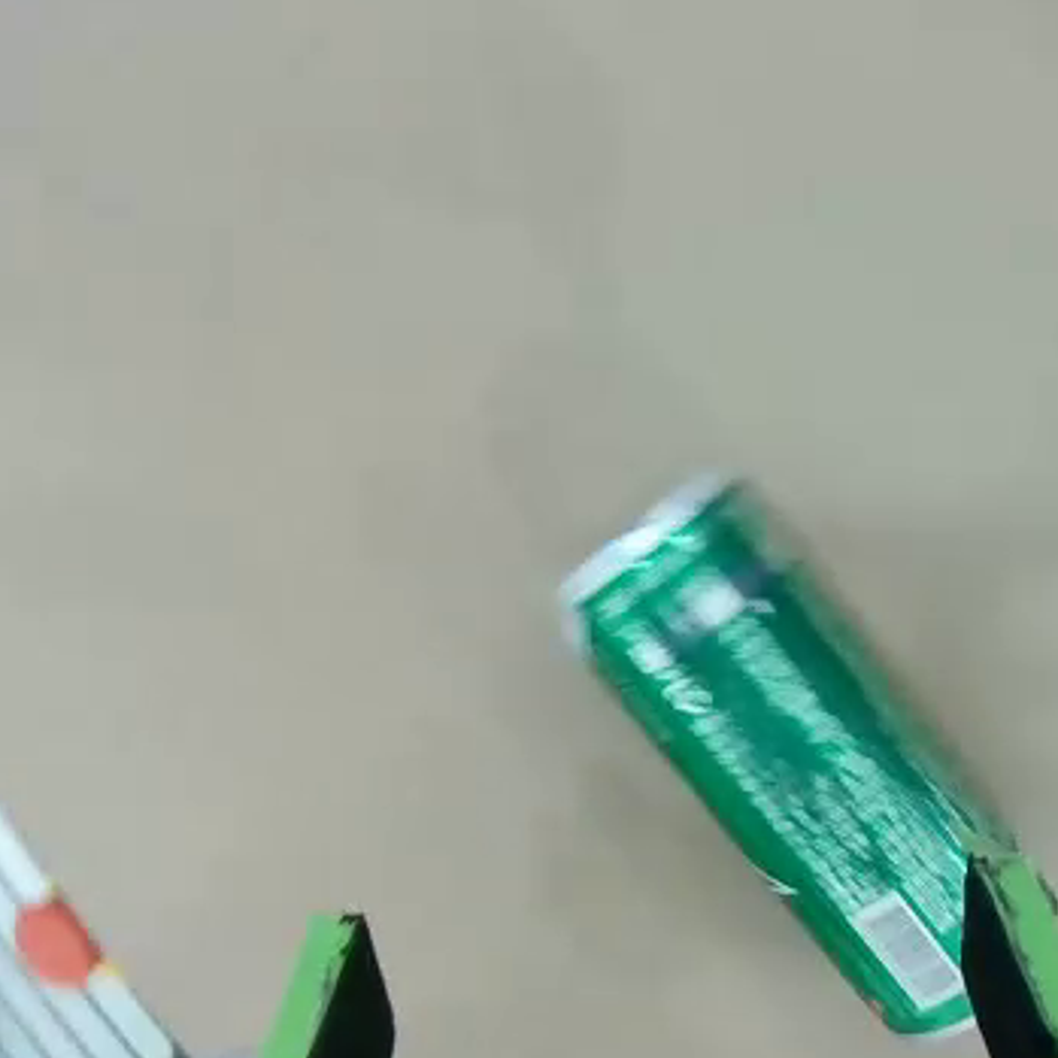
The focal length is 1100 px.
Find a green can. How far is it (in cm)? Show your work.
Location: (701, 613)
Edges: (750, 860), (927, 726)
Span in pixels = sqrt((927 - 750)^2 + (860 - 726)^2) = 222 px
True span: about 4.8 cm
Depth = focal length * true span / span in pixels = 1100 * 4.8 / 222 = 23.8 cm
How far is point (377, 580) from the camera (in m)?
0.28
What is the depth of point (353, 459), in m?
0.28
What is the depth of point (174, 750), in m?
0.29
